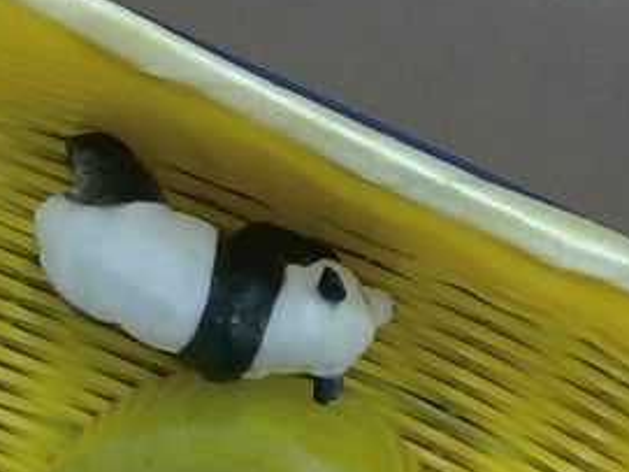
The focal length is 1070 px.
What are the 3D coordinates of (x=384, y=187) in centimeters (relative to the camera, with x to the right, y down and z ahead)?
(1.3, -1.0, 20.8)

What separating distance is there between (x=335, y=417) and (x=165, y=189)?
0.070m

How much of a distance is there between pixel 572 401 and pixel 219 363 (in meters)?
0.092

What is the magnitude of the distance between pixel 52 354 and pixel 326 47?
0.104 m

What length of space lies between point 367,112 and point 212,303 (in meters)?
0.073

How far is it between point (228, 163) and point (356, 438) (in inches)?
2.74

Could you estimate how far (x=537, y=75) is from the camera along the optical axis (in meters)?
0.272

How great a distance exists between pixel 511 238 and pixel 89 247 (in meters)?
0.089

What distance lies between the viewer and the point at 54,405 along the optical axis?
0.272 metres

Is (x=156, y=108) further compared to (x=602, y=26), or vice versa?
(x=602, y=26)

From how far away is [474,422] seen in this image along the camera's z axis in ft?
0.899

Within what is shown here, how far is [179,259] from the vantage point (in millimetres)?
230

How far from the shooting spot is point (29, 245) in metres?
0.266

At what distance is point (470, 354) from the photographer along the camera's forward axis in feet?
0.883

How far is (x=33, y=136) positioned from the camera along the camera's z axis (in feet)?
0.870

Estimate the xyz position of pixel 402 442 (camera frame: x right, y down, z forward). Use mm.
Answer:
(22, 51, 271)

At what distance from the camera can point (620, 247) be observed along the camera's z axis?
0.203 meters

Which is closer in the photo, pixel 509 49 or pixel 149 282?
pixel 149 282

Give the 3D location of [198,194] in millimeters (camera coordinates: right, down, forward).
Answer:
(-29, -11, 268)

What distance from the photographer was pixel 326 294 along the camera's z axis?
23.6 centimetres

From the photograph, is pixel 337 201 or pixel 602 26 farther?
pixel 602 26
